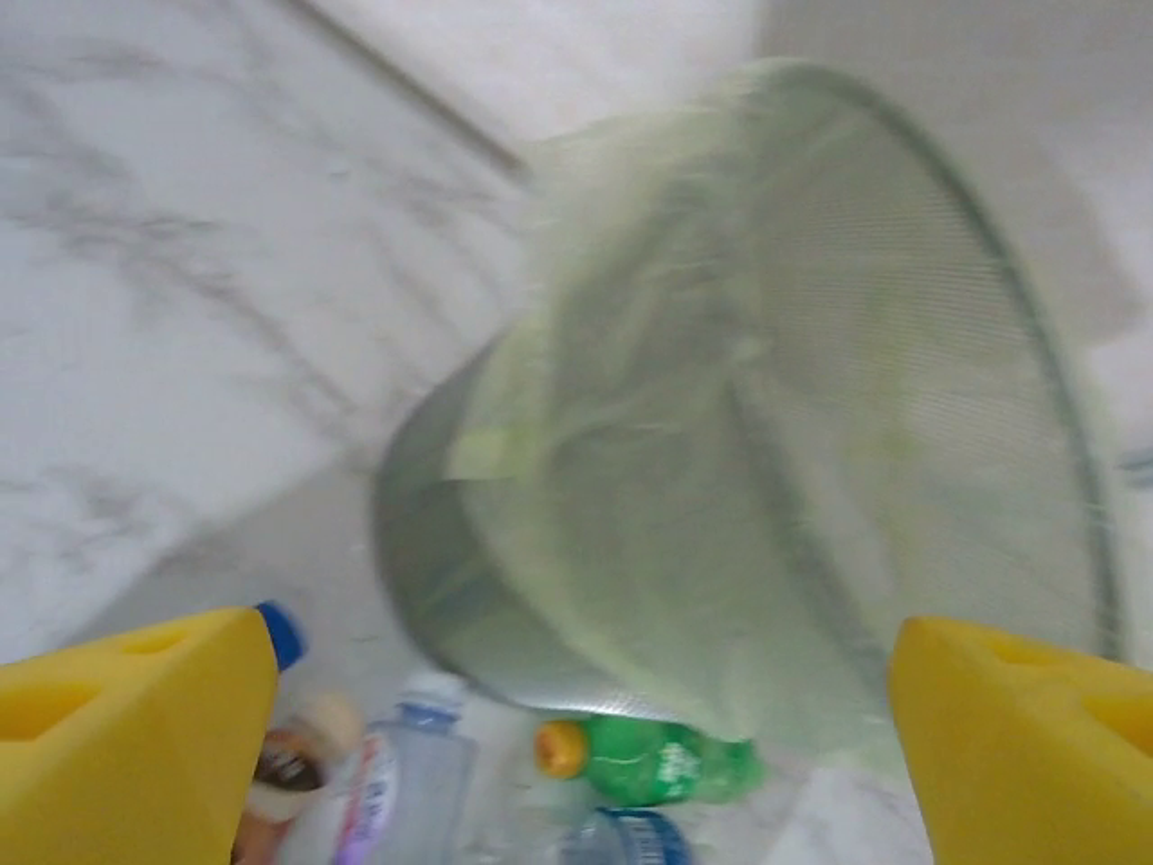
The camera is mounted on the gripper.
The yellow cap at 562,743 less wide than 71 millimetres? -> Yep
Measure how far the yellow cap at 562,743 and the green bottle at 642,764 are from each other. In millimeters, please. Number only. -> 53
